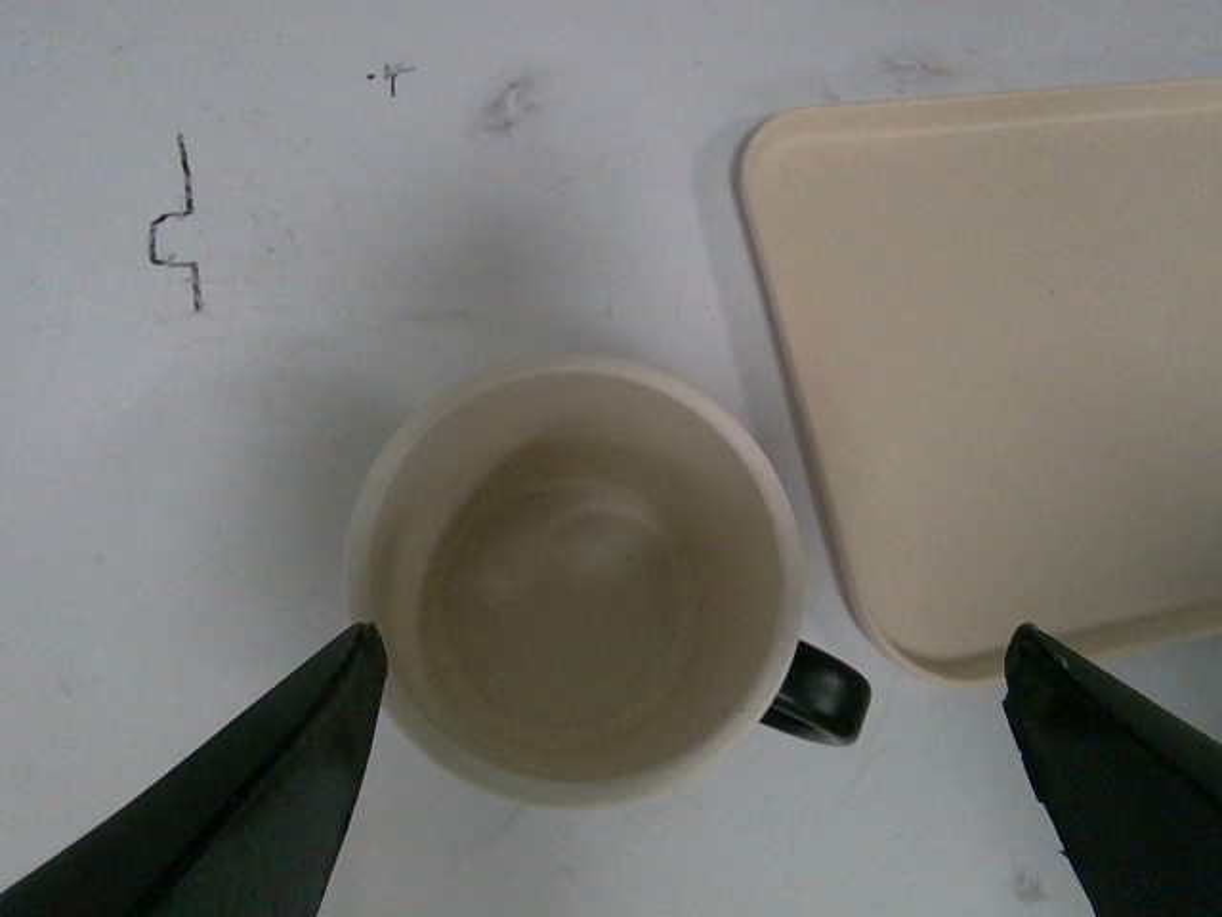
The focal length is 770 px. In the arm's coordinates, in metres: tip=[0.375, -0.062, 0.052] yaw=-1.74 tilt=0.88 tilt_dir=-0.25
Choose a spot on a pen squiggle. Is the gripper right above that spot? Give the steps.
Pen squiggle: pixel (151, 243)
Going straight down, the gripper lands at: (585, 696)
Offset right in the image ~ -0.153 m
Offset up in the image ~ 0.142 m
Image right, in the arm's axes = (cos(yaw), sin(yaw)) = (cos(-1.74), sin(-1.74)) = (-0.168, -0.986)
Image up, in the arm's axes = (-sin(yaw), cos(yaw)) = (0.986, -0.168)
Move = offset right * image right + offset up * image up = -0.153 * (-0.168, -0.986) + 0.142 * (0.986, -0.168) = (0.166, 0.127) m
Goal = tip + move = (0.375, -0.062) + (0.166, 0.127) = (0.541, 0.065) m
Distance to move = sqrt(0.166**2 + 0.127**2) = 0.209 m
Lined up (within 0.02 m)? 0.209 >= 0.02, so no
